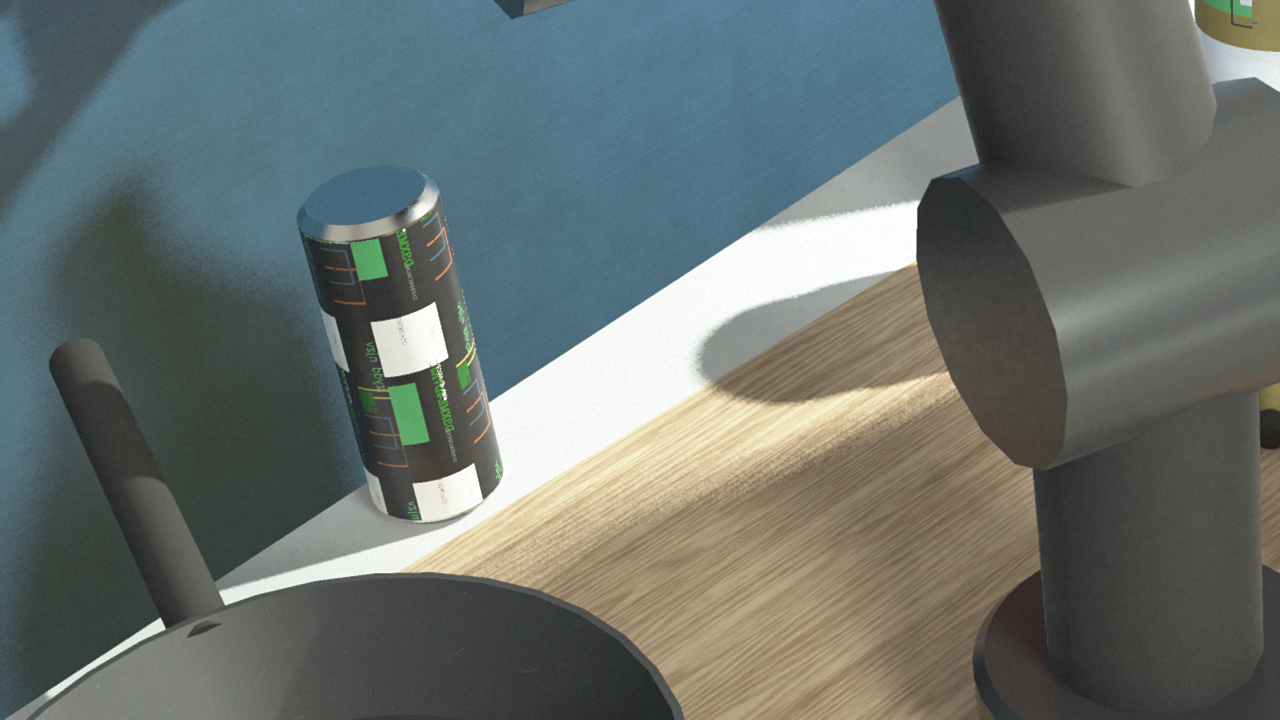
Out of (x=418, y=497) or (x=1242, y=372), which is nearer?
(x=1242, y=372)

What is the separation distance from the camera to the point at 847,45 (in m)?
1.455

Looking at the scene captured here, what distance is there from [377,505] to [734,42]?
0.570 meters

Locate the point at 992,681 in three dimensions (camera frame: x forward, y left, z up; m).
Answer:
(0.705, -0.109, -0.099)

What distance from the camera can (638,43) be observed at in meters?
1.322

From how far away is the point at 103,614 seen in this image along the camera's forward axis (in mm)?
1168

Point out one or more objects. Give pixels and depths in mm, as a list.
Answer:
- can (402, 342): 837 mm

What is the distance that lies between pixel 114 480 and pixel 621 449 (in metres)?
0.198

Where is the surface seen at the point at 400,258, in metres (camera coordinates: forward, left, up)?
(0.821, 0.086, 0.037)

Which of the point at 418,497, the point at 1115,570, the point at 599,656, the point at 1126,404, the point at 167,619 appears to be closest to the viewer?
the point at 1126,404

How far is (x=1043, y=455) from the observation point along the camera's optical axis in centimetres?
62.0

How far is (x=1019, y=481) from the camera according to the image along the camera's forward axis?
848mm

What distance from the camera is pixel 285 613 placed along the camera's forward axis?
0.787 meters

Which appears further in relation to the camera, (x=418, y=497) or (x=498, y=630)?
(x=418, y=497)

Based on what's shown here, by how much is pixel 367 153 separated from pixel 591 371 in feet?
0.966

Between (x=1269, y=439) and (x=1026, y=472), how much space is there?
0.089 meters

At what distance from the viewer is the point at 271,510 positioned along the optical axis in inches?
48.32

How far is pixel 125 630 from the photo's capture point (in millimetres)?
1181
